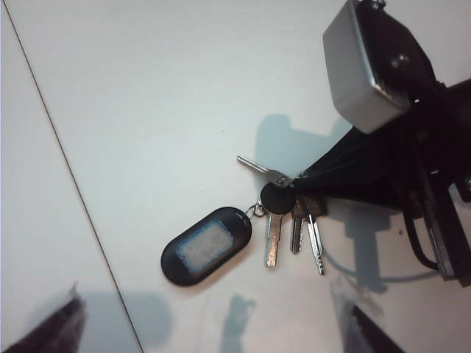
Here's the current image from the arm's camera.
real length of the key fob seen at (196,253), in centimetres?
About 6.9 cm.
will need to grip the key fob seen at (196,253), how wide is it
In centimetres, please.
About 3.3 cm.
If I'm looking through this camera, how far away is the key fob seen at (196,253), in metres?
About 0.225 m.
